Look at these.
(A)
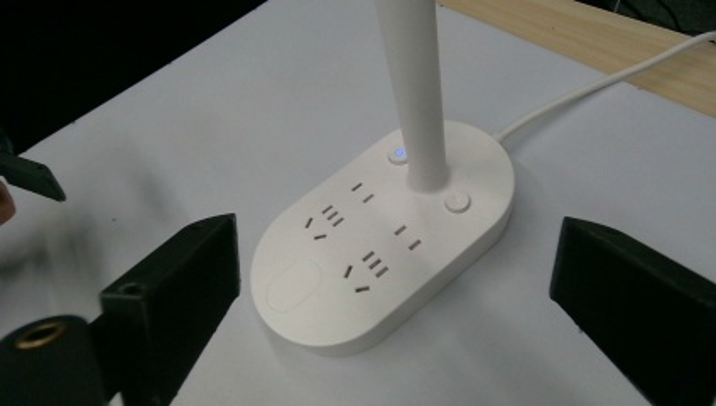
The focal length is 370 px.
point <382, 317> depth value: 0.191 m
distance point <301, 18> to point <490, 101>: 0.258 m
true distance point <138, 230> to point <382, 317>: 0.234 m
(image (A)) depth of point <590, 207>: 0.227 m
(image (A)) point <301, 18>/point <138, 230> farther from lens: point <301, 18>
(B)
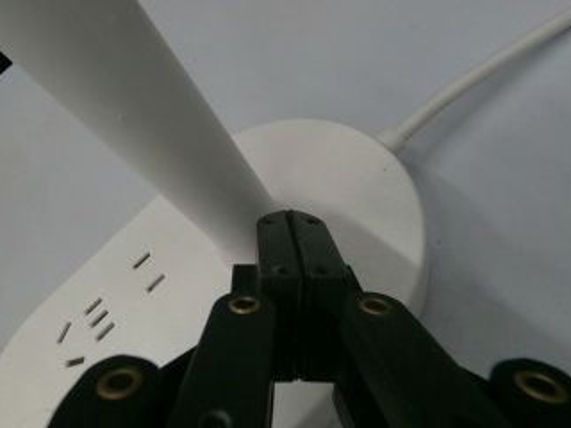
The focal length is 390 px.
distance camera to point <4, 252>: 0.219 m
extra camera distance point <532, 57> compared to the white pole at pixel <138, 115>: 0.094 m
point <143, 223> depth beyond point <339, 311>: 0.075 m
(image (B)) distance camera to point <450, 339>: 0.124 m
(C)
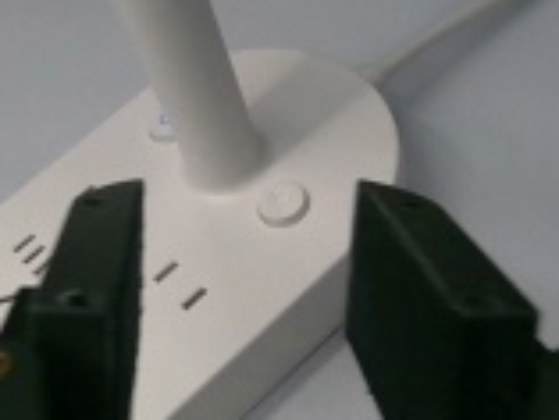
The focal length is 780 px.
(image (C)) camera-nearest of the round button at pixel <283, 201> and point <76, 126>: the round button at pixel <283, 201>
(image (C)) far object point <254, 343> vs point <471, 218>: point <471, 218>
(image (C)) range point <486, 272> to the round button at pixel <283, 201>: 0.136 m
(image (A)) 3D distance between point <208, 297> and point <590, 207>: 0.231 m
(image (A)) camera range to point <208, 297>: 0.078 m
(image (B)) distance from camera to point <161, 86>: 0.068 m
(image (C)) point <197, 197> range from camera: 0.228 m
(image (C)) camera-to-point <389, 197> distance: 0.104 m
